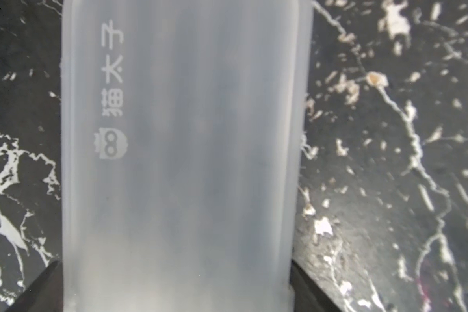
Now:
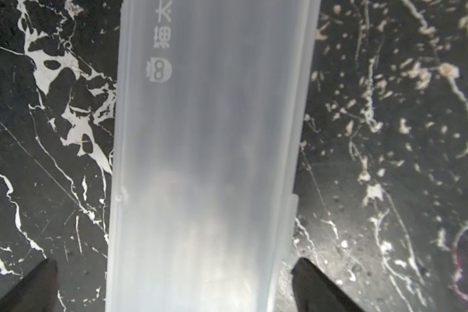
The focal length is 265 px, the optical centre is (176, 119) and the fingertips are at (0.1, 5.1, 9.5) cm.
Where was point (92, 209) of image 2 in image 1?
[11, 295]
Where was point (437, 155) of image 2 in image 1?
[382, 175]
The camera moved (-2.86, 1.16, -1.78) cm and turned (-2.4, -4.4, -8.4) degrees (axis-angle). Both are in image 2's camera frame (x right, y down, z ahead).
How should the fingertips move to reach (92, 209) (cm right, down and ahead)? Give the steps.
In image 1: (11, 295)
Lens distortion: small
Without the rotation = (11, 295) rotated by (2.4, 4.4, 8.4) degrees = (20, 250)
Shift in x = 20 − 92 = -72 px
Pixels from centre = 20 − 176 = -156 px
Depth = (focal length × move right − pixels from centre × move ahead) ÷ shift = (265 × (-2.86) − (-156) × (-1.78)) ÷ (-72) = (-757.9 − 277.68) ÷ (-72) = -1035.58 ÷ (-72) = 14.4 cm
Right of the camera ≈ -4.5 cm
Down from the camera ≈ 4.5 cm
From the fingertips = (right, down, depth) − fingertips = (-4.5, 4.5, 14.4) − (0.1, 5.1, 9.5) = (-4.6, -0.6, 4.9) cm
Is that point where the fingertips would close? no
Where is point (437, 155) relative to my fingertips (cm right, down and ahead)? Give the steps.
In image 1: (382, 175)
Lens distortion: small
Without the rotation = (382, 175) rotated by (2.4, 4.4, 8.4) degrees = (404, 199)
Shift in y = 199 − 155 = 44 px
Pixels from centre = 199 − 119 = 80 px
Depth = (focal length × move down − pixels from centre × move ahead) ÷ shift = (265 × 1.16 − 80 × (-1.78)) ÷ 44 = (307.4 − (-142.4)) ÷ 44 = 449.8 ÷ 44 = 10.2 cm
Right of the camera = (x − centre x) × depth ÷ focal length = (437 − 176) × 10.2 ÷ 265 = 10.0 cm
Down from the camera = (y − centre y) × depth ÷ focal length = (155 − 119) × 10.2 ÷ 265 = 1.4 cm
From the fingertips = (right, down, depth) − fingertips = (10.0, 1.4, 10.2) − (0.1, 5.1, 9.5) = (9.9, -3.7, 0.7) cm
Is that point where the fingertips would close? no
